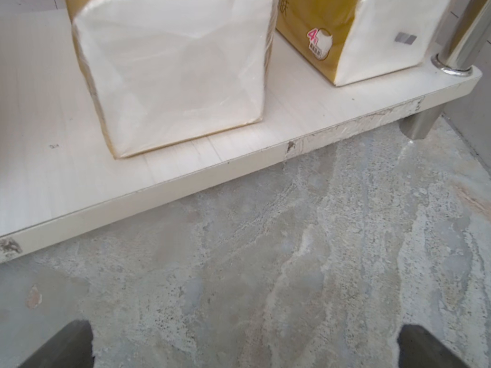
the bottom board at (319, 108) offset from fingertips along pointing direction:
5in
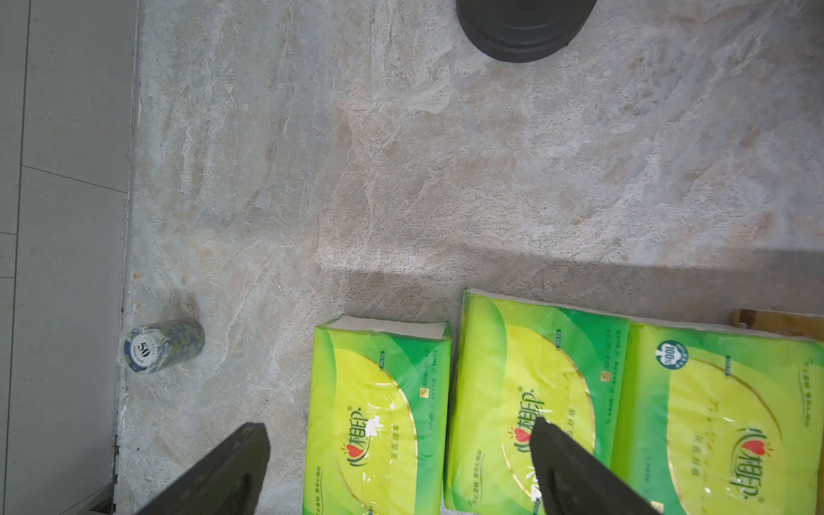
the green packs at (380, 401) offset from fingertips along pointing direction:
3in
